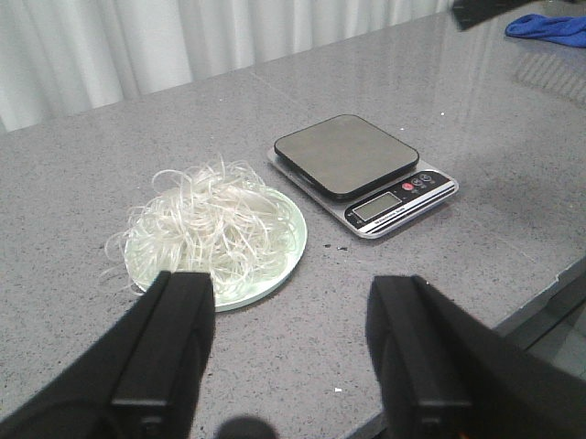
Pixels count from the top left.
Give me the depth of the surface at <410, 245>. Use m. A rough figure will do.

0.47 m.

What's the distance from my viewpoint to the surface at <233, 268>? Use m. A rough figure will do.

0.42 m.

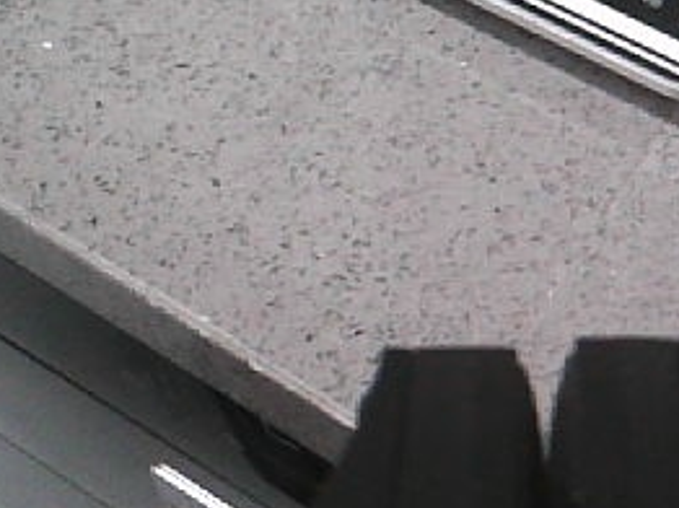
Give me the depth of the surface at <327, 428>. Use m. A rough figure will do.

0.35 m.

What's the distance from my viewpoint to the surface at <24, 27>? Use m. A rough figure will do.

0.42 m.

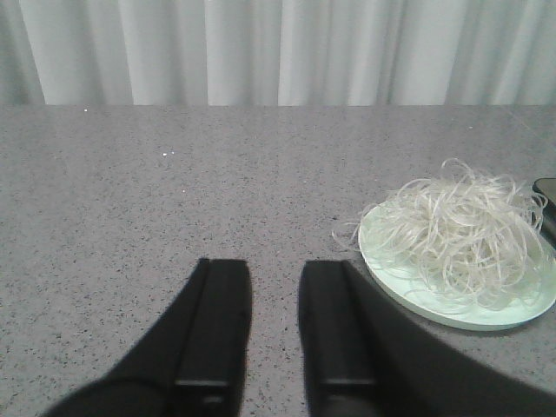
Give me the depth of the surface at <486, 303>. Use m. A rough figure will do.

0.37 m.

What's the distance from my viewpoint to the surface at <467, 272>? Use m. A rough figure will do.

0.37 m.

